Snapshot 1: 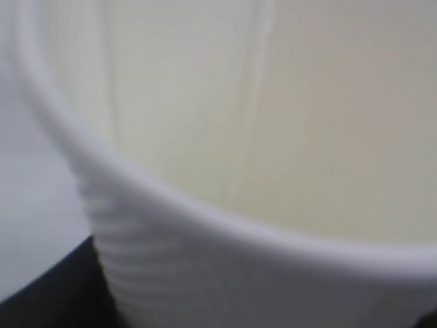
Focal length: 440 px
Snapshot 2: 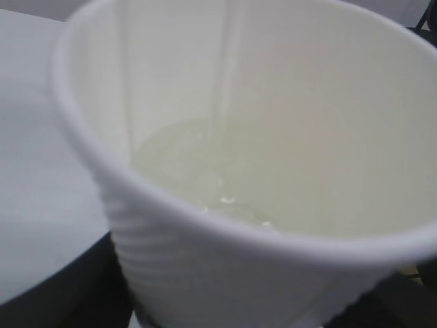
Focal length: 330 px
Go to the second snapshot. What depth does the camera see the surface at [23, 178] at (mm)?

267

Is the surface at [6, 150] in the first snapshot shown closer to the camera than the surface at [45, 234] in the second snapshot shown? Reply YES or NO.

NO

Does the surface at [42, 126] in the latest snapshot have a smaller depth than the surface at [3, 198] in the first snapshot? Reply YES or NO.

NO

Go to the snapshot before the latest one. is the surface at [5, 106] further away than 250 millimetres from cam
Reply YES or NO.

YES

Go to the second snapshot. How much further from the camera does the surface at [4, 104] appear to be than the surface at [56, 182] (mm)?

47

